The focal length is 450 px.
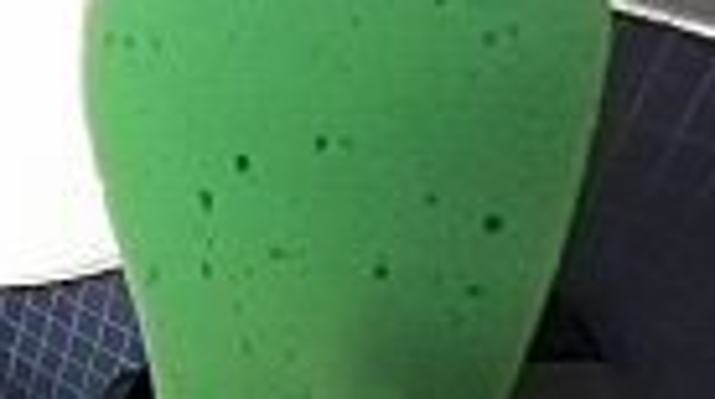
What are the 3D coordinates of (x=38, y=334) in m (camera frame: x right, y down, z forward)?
(-0.576, 0.245, 0.771)

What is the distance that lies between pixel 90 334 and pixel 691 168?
915mm

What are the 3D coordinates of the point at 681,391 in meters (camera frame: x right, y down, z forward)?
(0.400, 0.238, 0.595)

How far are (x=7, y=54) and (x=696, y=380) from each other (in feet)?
2.450

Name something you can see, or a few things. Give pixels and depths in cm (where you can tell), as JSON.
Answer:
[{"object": "sponge", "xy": [349, 183]}, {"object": "dark floor", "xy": [676, 209], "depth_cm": 55.7}]

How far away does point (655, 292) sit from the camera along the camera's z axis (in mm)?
577

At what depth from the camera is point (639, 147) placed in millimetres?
547

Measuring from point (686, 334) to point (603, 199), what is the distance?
19.3 cm

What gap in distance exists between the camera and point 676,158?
546 mm

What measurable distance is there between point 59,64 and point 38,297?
31.72 inches

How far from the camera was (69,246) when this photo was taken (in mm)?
160

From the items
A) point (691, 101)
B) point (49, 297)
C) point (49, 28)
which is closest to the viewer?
point (49, 28)

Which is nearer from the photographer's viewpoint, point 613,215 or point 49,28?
point 49,28

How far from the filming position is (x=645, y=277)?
586mm

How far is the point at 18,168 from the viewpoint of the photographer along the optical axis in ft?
0.496

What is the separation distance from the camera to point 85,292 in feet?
2.430

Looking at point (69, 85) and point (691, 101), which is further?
point (691, 101)

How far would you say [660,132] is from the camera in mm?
546
